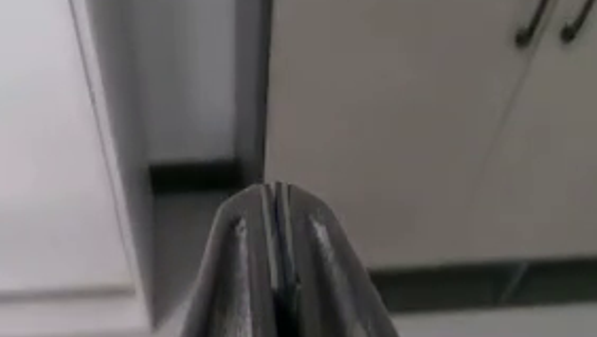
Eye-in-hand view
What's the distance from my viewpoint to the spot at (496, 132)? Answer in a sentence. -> The camera is 36.1 inches from the spot at (496, 132).
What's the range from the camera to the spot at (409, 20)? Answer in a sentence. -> That's 28.7 inches.
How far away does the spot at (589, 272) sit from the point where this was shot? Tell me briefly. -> Looks like 49.8 inches.
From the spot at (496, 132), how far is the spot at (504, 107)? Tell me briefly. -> 2.0 inches or so.
